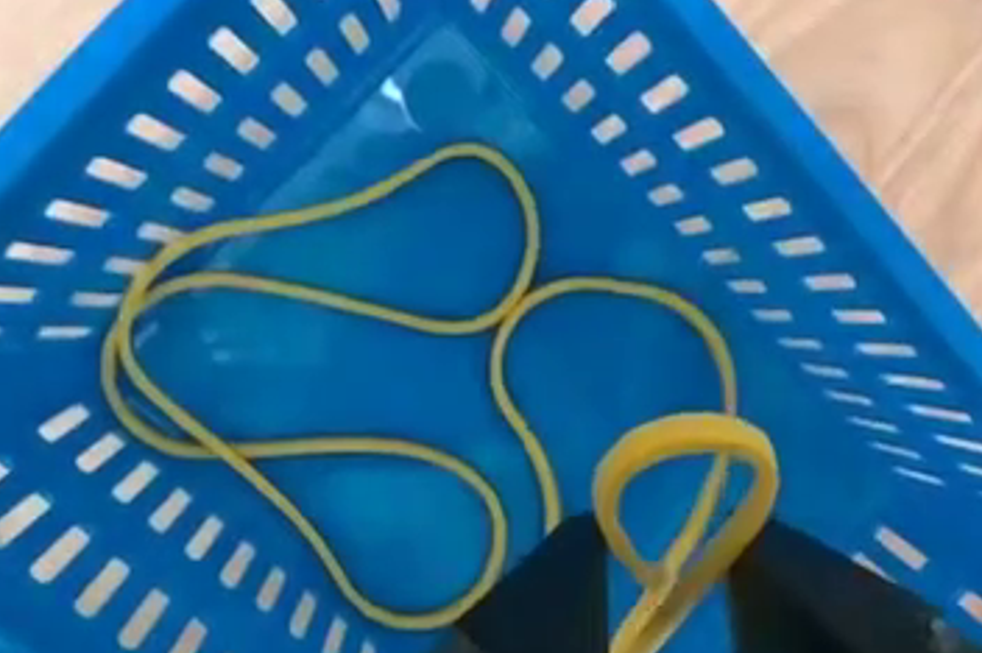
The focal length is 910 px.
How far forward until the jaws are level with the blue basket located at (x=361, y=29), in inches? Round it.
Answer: about 2 inches
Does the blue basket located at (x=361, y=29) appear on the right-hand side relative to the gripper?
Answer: no
